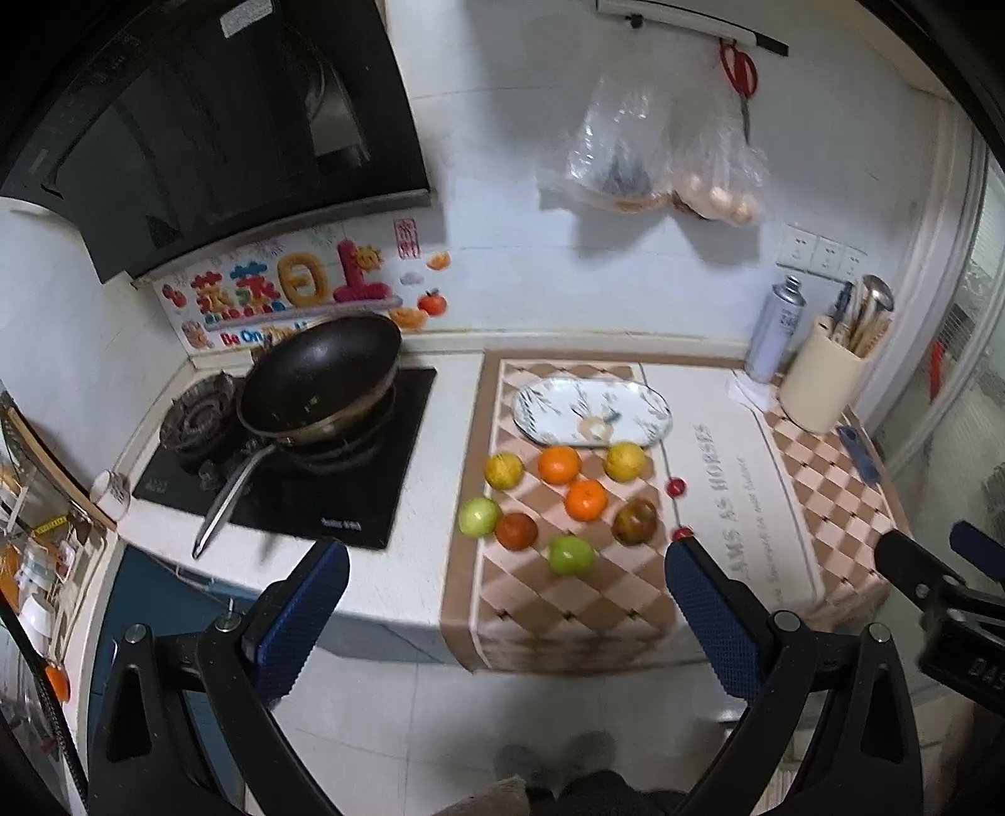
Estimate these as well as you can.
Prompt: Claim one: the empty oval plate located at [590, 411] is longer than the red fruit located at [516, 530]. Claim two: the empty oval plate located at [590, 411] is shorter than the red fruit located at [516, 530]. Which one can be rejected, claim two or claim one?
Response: claim two

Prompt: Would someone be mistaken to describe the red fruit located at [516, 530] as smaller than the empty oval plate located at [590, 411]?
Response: no

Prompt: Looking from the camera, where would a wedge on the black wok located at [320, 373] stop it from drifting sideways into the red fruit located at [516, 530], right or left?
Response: right

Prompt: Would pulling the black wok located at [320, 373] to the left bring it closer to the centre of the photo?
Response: no

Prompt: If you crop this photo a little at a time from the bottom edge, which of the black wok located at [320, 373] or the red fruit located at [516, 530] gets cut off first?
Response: the red fruit

